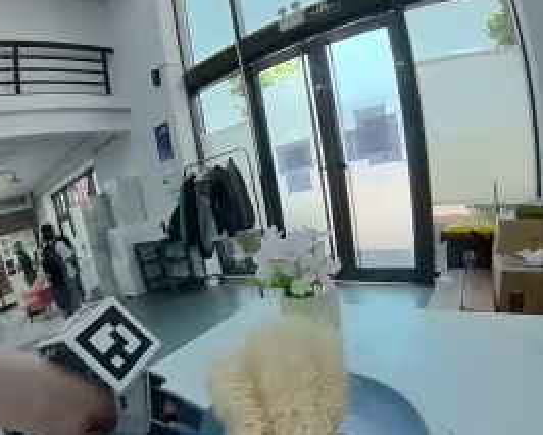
[request] Estimate depth: the plate near x=386, y=409.
[reply] About 0.26 m from the camera.
[request] Need the camera-distance difference: the point at x=3, y=307 minus the point at x=60, y=409.
[reply] 4.52 m, approximately.
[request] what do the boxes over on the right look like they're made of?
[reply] Cardboard
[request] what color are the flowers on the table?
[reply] White
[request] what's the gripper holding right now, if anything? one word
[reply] Nothing
